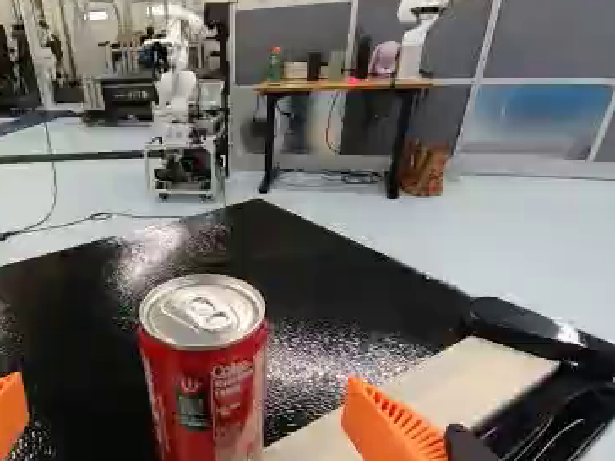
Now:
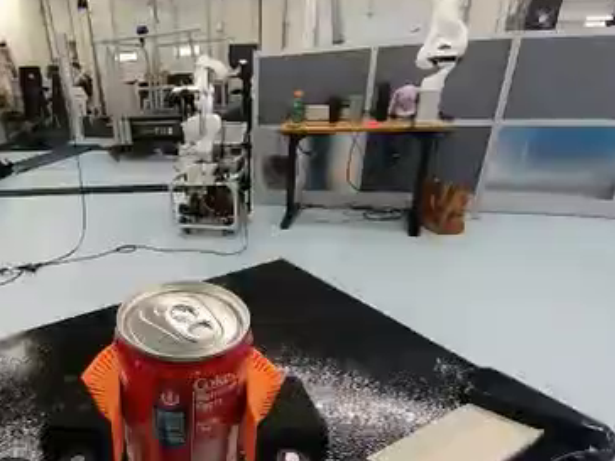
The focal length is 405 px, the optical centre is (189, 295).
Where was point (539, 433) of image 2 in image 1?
[555, 365]
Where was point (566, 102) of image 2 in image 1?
[546, 59]
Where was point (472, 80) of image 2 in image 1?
[453, 35]
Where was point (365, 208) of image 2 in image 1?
[344, 172]
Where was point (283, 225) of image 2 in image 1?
[261, 189]
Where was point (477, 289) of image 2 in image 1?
[455, 250]
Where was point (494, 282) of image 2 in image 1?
[471, 243]
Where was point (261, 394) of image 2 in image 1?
moved
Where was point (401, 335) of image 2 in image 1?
[390, 269]
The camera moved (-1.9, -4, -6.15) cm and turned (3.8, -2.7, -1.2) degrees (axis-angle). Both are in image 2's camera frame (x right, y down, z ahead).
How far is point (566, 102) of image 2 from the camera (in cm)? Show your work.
Same point in image 1: (546, 59)
Lens distortion: too large to triangulate
Depth by eye: about 268.1 cm
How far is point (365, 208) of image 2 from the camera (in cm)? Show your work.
Same point in image 1: (344, 172)
Lens distortion: small
Corrected for the turn = (344, 172) rotated by (-3.8, 2.7, 1.2) degrees = (366, 202)
Parallax in y = 202 - 208 = -6 px, too small to triangulate
Depth by eye: about 340.8 cm
